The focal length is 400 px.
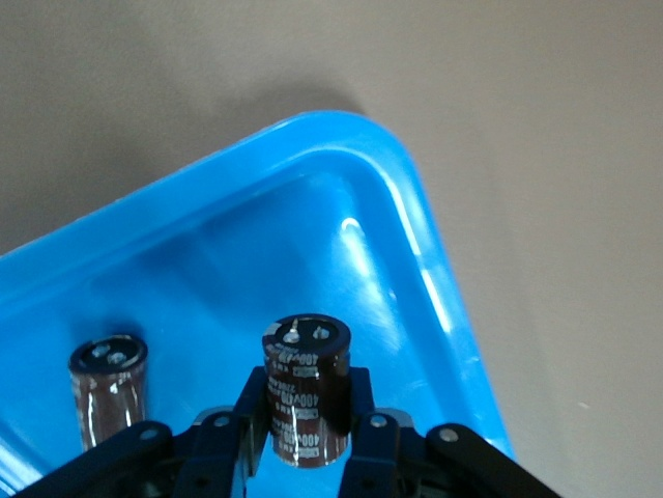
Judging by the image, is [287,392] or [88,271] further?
[88,271]

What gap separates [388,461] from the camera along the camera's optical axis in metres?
0.094

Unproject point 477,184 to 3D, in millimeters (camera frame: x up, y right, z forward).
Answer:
(32, 65, 184)

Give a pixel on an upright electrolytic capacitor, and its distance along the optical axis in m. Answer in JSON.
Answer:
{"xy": [306, 389], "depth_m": 0.126}

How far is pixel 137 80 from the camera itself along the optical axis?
147 mm

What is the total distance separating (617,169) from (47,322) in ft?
0.889

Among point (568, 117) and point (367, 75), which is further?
point (568, 117)

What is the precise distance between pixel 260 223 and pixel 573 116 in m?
0.148

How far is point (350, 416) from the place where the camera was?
0.437 ft

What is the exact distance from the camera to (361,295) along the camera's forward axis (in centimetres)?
19.1

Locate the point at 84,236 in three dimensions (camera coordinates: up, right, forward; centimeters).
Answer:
(0.6, -8.3, 13.2)

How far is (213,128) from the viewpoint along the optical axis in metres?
0.157

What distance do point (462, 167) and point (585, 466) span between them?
0.767ft

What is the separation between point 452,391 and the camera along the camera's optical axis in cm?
20.1

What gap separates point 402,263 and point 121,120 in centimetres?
12.3

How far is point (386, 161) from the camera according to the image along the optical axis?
0.140m

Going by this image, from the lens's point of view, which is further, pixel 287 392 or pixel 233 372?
pixel 233 372

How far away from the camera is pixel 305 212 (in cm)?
17.2
